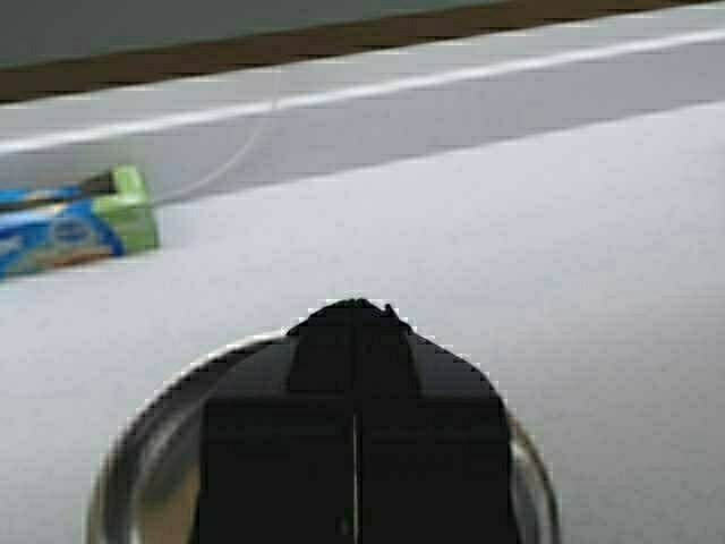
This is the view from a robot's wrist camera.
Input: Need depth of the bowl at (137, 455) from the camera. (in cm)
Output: 50.3
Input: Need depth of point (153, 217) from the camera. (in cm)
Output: 68.5
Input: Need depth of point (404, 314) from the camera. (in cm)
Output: 65.0
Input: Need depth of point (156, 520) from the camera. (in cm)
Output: 49.1
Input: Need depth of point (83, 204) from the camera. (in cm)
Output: 65.1
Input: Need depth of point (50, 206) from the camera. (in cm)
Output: 65.1
